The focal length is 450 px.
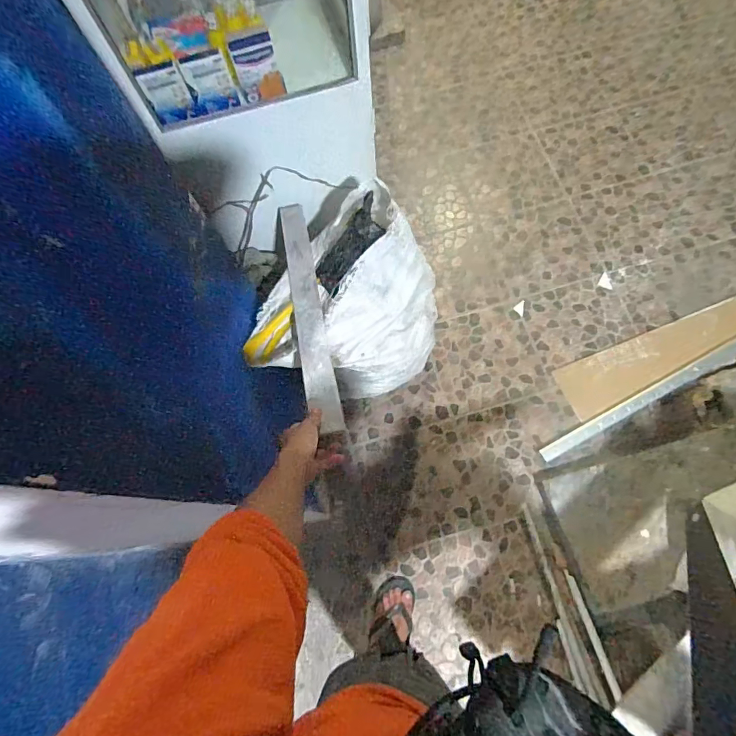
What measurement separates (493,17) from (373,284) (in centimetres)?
175.8

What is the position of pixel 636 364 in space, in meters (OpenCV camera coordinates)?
(0.805, -0.011, 1.340)

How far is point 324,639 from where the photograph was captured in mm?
1191

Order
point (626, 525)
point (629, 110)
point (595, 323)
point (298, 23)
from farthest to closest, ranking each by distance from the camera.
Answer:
point (629, 110) → point (595, 323) → point (626, 525) → point (298, 23)

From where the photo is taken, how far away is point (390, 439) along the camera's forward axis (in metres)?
1.408

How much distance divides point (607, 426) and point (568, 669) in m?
0.659

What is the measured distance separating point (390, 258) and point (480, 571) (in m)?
0.897

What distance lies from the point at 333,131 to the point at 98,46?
462 mm

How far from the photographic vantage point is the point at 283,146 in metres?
1.007

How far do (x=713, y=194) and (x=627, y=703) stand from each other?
152.7 centimetres

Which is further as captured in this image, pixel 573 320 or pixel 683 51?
pixel 683 51

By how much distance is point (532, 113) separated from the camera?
177.2cm

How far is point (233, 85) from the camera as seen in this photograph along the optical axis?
83.6 cm

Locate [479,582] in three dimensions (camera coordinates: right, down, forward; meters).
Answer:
(0.311, 0.598, 1.245)

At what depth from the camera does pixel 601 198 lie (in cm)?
159.9

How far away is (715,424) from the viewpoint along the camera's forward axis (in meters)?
1.236

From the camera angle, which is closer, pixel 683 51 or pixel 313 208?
pixel 313 208

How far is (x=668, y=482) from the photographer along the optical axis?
1.241 m

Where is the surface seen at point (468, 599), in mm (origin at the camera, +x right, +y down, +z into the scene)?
(280, 644, 1241)

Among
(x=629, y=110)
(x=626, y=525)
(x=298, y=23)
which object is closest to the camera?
(x=298, y=23)

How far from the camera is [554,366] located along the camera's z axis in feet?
4.591

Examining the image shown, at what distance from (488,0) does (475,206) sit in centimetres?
108.6

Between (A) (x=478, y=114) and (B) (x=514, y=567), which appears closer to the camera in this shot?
(B) (x=514, y=567)
